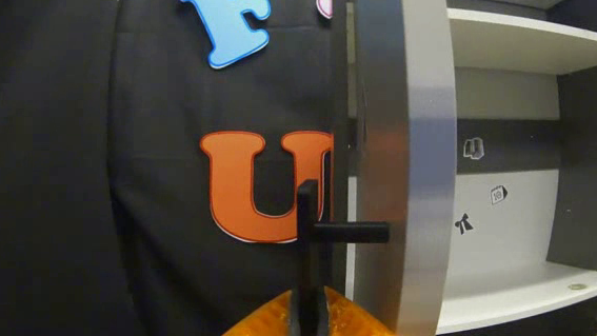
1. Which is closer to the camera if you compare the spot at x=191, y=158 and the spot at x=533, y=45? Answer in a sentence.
Pretty sure it's the spot at x=533, y=45.
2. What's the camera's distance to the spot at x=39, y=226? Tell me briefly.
50.1 cm from the camera.
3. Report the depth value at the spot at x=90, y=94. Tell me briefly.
62.1 cm or so.
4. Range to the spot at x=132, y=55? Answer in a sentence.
I'd say 71.3 cm.
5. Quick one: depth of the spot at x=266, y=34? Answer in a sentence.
It's 75.5 cm away.
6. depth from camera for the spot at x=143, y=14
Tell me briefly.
Maybe 70.7 cm.
